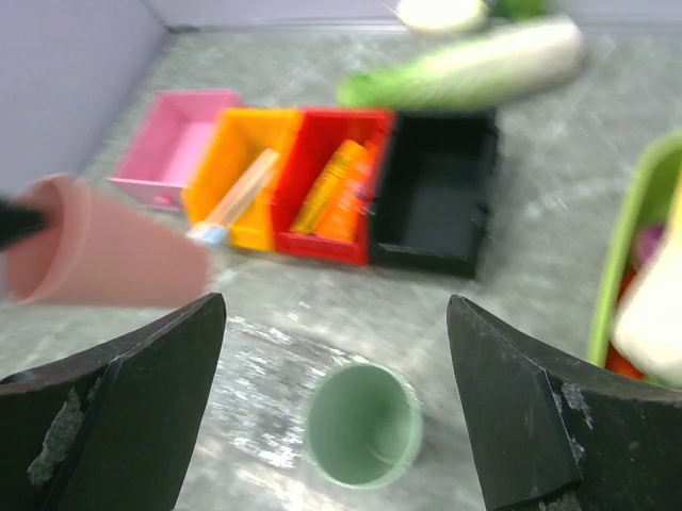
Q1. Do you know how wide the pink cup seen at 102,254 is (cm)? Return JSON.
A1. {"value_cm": 7.2}

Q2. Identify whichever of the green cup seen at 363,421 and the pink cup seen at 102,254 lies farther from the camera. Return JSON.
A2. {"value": "green cup"}

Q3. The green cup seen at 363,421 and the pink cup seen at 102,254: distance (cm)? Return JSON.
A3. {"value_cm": 27.5}

